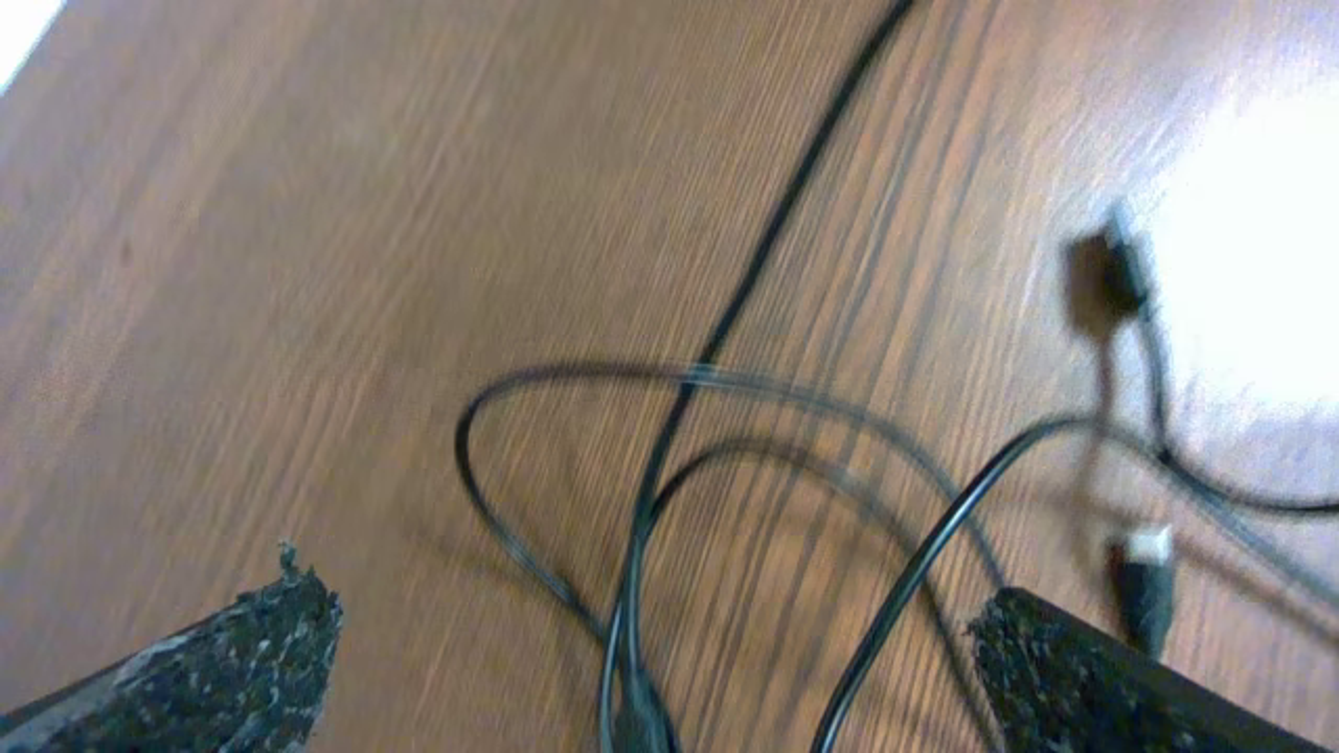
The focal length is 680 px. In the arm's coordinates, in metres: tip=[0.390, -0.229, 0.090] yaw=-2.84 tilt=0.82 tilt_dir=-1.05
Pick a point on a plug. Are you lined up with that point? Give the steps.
Plug: at (1141, 551)
Spot straight below the gripper: (746, 619)
Gap right in the image ≈ 0.099 m
Gap up in the image ≈ 0.016 m
Image right, in the arm's axes = (cos(yaw), sin(yaw)) = (cos(-2.84), sin(-2.84)) = (-0.955, -0.297)
Image up, in the arm's axes = (-sin(yaw), cos(yaw)) = (0.297, -0.955)
Move = gap right · image right + gap up · image up = 0.099 · (-0.955, -0.297) + 0.016 · (0.297, -0.955) = (-0.090, -0.045) m
Goal = tip + move = (0.390, -0.229) + (-0.090, -0.045) = (0.300, -0.274) m
Length of the move = √((-0.090)² + (-0.045)²) = 0.101 m
Lined up (within 0.02 m)? 0.101 ≥ 0.02, so no
